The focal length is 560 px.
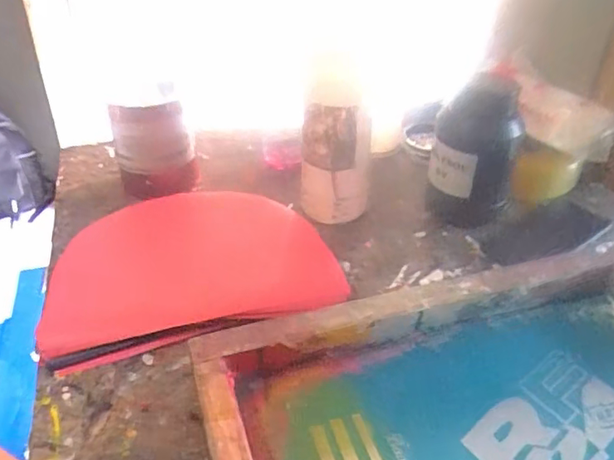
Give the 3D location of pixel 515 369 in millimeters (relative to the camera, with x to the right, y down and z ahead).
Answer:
(186, 124, 515)

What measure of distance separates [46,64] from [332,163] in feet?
3.920

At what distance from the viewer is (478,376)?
509mm

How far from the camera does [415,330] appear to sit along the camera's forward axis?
0.533 metres

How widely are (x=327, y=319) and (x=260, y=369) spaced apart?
0.074m

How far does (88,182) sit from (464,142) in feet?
1.605

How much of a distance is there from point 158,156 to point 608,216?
0.550 meters

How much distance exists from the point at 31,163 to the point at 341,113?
133.0cm

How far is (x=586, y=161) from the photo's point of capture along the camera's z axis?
72.3cm

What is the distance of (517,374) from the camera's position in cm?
51.1

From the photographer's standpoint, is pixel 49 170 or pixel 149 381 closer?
pixel 149 381

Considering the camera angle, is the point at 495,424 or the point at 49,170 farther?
the point at 49,170

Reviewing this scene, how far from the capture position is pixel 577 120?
2.398 ft

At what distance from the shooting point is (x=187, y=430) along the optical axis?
1.527 ft

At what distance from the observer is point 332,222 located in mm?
698

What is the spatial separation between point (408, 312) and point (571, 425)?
15.6 cm

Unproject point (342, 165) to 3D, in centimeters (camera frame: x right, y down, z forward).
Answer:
(4.0, -7.4, 64.9)

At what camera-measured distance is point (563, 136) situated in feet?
2.349

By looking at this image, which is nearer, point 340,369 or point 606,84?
point 340,369

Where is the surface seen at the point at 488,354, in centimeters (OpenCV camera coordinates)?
(16.6, 11.4, 52.9)

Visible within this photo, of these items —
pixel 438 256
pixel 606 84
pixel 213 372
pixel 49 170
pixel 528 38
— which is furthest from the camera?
pixel 49 170

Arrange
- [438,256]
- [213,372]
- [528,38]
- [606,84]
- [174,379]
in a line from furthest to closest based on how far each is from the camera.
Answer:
[528,38], [606,84], [438,256], [174,379], [213,372]

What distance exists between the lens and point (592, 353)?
53.6cm
